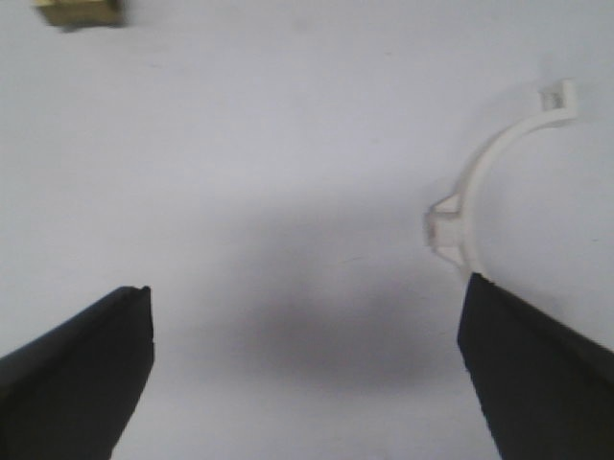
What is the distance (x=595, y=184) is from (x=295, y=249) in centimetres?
16.4

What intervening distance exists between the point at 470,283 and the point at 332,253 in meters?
0.141

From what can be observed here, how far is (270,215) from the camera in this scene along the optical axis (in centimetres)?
24.7

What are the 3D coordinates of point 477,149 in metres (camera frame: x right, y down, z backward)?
(0.092, -0.032, -0.255)

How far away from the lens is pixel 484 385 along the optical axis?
3.84 inches

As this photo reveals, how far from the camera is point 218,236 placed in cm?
24.5

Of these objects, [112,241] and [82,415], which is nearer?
[82,415]

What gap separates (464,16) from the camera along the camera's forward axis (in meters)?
0.258

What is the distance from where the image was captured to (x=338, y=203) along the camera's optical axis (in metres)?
0.250

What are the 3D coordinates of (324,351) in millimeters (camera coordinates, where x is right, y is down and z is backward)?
(9, 74, -244)

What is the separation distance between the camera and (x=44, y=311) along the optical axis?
23.8 centimetres

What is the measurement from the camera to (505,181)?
25.4cm

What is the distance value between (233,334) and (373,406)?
8.1 centimetres

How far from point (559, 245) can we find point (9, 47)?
0.307 m

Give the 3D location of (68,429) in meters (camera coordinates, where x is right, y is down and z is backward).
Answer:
(-0.037, 0.034, -0.073)

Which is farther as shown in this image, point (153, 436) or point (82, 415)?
point (153, 436)

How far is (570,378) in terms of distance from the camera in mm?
71

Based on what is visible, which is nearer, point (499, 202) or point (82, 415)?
point (82, 415)

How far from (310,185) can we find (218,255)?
0.199ft

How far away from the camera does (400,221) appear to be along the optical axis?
251 mm

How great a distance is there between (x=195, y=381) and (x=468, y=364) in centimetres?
17.1
